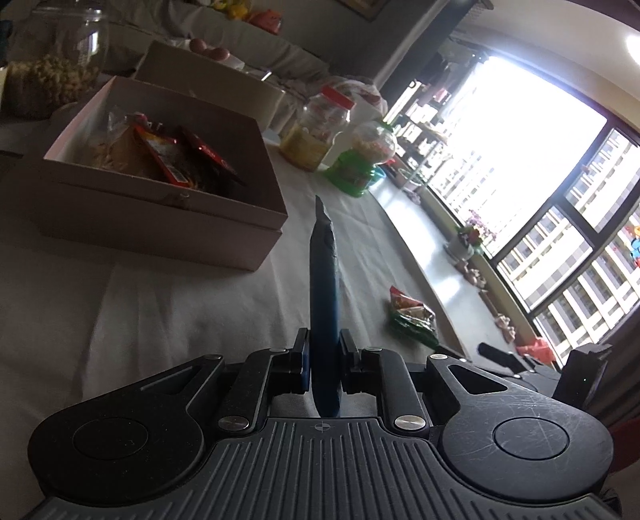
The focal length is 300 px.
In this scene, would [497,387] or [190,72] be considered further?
[190,72]

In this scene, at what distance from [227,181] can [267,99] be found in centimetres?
19.8

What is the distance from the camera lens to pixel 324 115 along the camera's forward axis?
0.45 meters

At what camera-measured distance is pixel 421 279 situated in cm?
45.1

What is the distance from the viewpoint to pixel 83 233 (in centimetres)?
16.6

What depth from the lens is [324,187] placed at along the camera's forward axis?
1.629 ft

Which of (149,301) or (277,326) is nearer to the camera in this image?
(149,301)

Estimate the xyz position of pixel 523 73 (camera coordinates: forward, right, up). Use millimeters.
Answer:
(2219, 2216, 2103)

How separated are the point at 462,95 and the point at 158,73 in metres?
3.38

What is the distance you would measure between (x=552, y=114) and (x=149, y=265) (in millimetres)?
3374

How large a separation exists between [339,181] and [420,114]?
3.40m

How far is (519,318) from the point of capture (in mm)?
2216

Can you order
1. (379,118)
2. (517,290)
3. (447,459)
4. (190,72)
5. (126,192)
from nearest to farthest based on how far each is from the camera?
1. (447,459)
2. (126,192)
3. (190,72)
4. (379,118)
5. (517,290)

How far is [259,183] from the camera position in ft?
0.95

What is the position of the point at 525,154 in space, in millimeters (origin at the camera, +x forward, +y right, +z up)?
(2319, 2016, 1098)

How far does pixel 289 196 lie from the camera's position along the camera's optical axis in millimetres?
401

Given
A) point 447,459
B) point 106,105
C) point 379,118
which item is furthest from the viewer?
point 379,118

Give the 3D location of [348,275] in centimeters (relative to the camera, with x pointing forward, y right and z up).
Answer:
(35.1, 3.1, -1.2)

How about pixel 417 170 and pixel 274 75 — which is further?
pixel 417 170

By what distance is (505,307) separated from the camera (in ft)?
7.63

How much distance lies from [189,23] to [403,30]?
145.2cm

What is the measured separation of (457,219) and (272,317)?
318.4 cm

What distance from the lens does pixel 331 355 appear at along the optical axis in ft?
0.40
